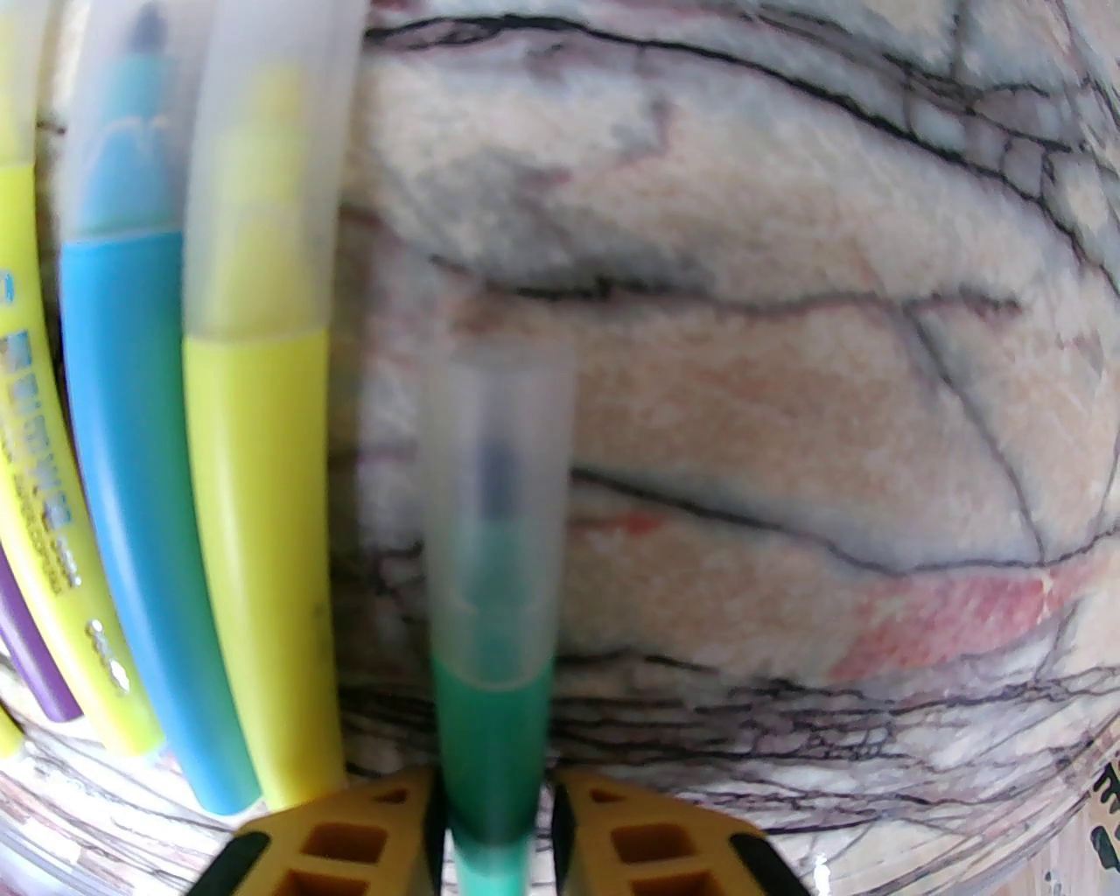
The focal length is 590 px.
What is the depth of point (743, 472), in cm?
6.6
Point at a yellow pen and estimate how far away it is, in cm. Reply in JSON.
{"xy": [282, 63], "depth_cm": 4.2}
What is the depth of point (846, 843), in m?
0.109
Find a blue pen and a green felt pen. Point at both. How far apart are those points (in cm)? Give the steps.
Blue pen: pixel (142, 54), depth ≈ 4.3 cm
Green felt pen: pixel (500, 402), depth ≈ 5.5 cm
Gap across the image ≈ 5.6 cm
Depth gap = 5.5 - 4.3 = 1.2 cm
Straight-line distance = √(gap across the image² + depth gap²) = √(5.6² + 1.2²) = 5.7 cm
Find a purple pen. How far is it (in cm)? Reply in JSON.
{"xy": [32, 661], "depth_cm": 6.9}
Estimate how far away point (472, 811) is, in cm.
7.5
